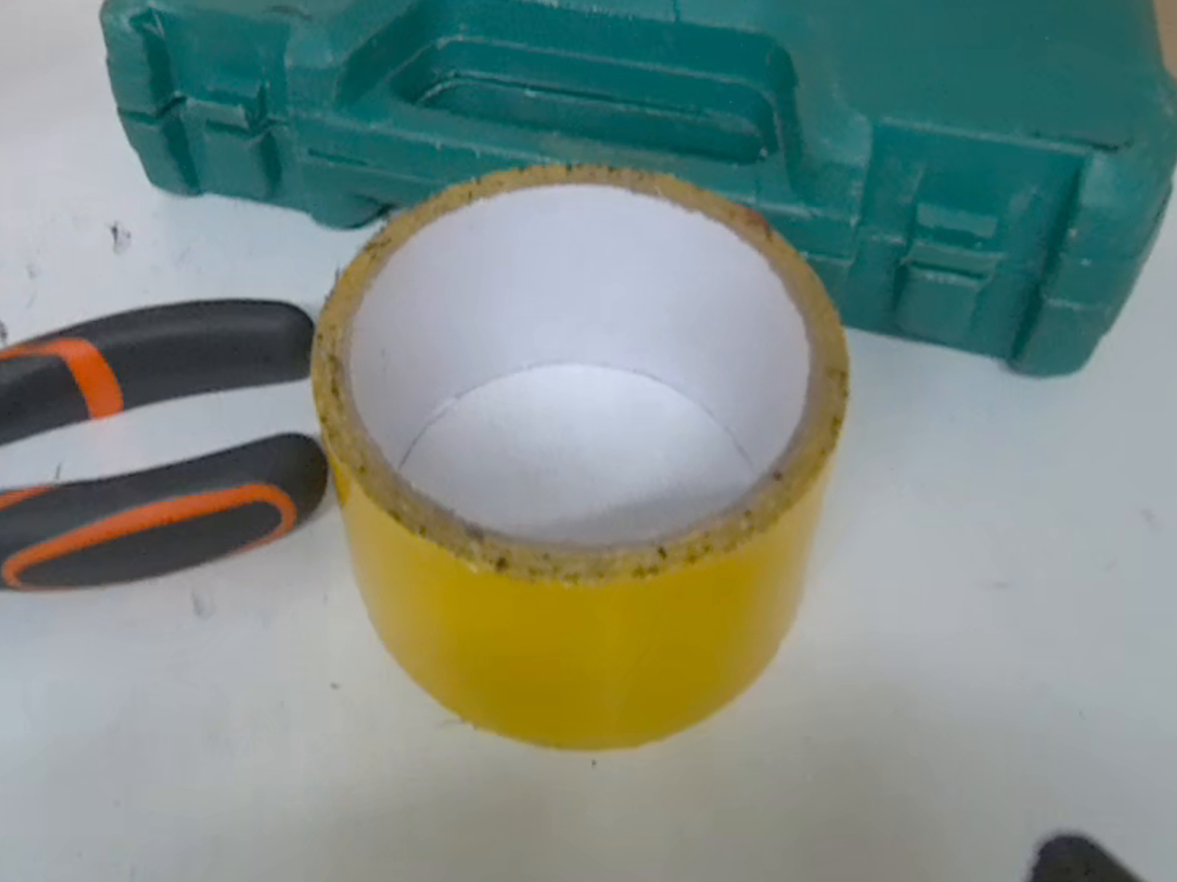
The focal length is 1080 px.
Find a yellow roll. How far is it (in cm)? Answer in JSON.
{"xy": [602, 626], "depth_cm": 15.6}
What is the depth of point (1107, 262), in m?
0.214
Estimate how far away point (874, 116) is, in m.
0.215
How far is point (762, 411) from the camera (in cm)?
20.6
